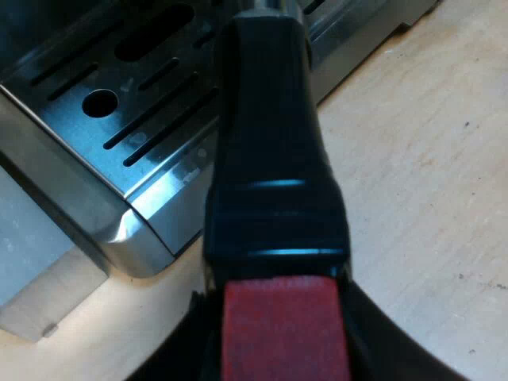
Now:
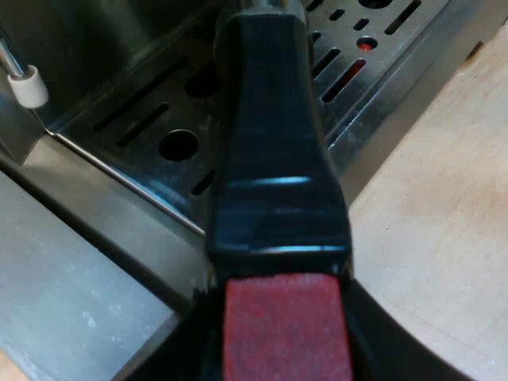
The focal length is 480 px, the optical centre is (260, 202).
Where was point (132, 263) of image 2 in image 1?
[48, 203]
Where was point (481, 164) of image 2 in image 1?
[384, 138]
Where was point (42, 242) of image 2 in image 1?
out of view
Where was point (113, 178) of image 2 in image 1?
[41, 129]
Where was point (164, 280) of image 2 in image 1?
[72, 219]
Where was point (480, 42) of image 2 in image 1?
[404, 23]
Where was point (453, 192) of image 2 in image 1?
[353, 161]
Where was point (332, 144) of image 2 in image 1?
hidden
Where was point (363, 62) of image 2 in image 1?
hidden
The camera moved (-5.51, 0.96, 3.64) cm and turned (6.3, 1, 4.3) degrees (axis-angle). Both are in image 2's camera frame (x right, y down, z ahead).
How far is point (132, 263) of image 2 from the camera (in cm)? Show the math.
Match in image 1: (48, 203)
Lens distortion: small
Without the rotation = (48, 203) rotated by (-6.3, -1, -4.3) degrees = (39, 273)
Shift in x = 39 - 132 = -93 px
Pixels from centre = 39 - 260 = -221 px
Depth = (focal length * move right - pixels from centre * move ahead) / shift = (480 * (-5.51) - (-221) * 3.64) / (-93) = (-2644.8 - (-804.44)) / (-93) = -1840.36 / (-93) = 19.8 cm
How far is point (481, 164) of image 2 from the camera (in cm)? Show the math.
Match in image 1: (384, 138)
Lens distortion: small
Without the rotation = (384, 138) rotated by (-6.3, -1, -4.3) degrees = (371, 183)
Shift in x = 371 - 481 = -110 px
Pixels from centre = 371 - 260 = 111 px
Depth = (focal length * move right - pixels from centre * move ahead) / shift = (480 * (-5.51) - 111 * 3.64) / (-110) = (-2644.8 - 404.04) / (-110) = -3048.84 / (-110) = 27.7 cm
